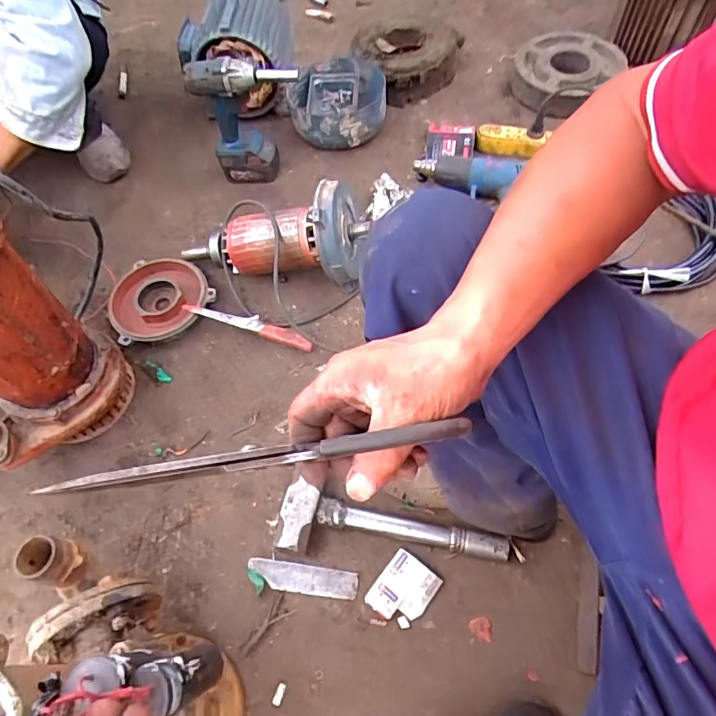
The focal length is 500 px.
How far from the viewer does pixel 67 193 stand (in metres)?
0.99

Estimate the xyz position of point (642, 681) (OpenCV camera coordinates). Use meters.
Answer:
(0.188, 0.215, 0.334)

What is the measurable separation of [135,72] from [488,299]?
1.46 metres

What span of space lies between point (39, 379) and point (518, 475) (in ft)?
2.08

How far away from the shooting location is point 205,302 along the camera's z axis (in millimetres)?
905

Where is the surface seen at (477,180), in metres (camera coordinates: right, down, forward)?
(0.228, -0.339, 0.963)

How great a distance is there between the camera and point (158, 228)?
1.10 m

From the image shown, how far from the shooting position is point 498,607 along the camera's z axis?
2.162 ft

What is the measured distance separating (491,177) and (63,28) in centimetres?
77.4

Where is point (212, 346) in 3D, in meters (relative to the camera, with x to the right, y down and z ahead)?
(-0.257, -0.021, 0.892)

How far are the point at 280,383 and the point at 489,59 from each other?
892mm

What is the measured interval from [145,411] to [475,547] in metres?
0.57

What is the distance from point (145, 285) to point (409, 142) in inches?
25.16

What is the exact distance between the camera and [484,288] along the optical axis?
305mm

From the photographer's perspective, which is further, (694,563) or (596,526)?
(596,526)

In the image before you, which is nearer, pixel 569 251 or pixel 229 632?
pixel 569 251

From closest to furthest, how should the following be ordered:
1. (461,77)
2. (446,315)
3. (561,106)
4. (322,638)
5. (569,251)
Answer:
(446,315)
(569,251)
(322,638)
(561,106)
(461,77)

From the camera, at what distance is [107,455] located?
0.81m

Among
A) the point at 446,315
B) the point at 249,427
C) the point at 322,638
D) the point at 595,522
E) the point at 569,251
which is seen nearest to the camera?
the point at 446,315

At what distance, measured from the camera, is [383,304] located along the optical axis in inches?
15.53

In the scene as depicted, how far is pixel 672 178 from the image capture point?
1.105 ft

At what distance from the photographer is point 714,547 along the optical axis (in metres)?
0.30

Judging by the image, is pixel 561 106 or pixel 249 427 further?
pixel 561 106
